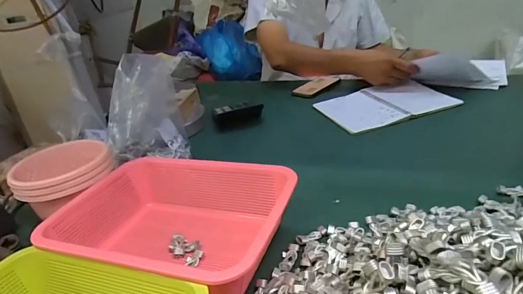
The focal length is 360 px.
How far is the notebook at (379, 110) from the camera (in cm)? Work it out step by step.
Edge pixels: (312, 106), (463, 102)
Physical size ≈ 36.1 cm
Size in the image = √((463 − 312)² + (106 − 102)²) = 151 px
Distance = focal length × physical size / size in the image = 360 × 36.1 / 151 = 86.1 cm
